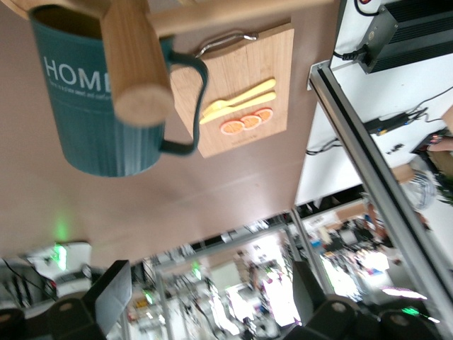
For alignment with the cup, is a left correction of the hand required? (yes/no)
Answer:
Yes
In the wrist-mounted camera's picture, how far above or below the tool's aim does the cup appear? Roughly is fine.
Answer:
3 inches up in the tool frame.
